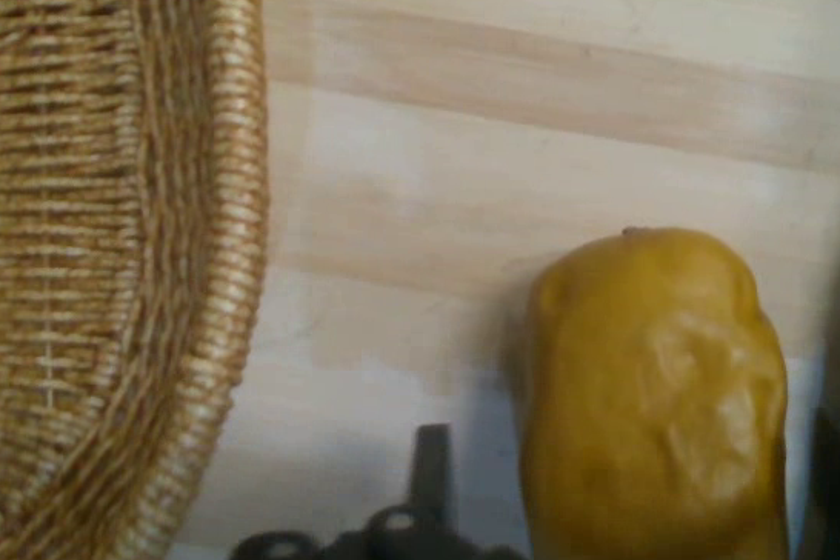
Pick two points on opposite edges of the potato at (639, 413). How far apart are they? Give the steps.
True size: about 5.5 cm
Edges: (519, 419), (787, 407)
Apparent size = sqrt((787 - 519)^2 + (419 - 407)^2) = 268 px
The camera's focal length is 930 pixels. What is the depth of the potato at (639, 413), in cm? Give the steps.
Depth = focal length * true size / apparent size = 930 * 5.5 / 268 = 19.1 cm
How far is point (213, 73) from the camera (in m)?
0.17
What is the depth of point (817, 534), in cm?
23.1
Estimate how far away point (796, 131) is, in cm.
24.2
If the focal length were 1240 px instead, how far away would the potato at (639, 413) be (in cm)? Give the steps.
Depth = focal length * true size / apparent size = 1240 * 5.5 / 268 = 25.4 cm
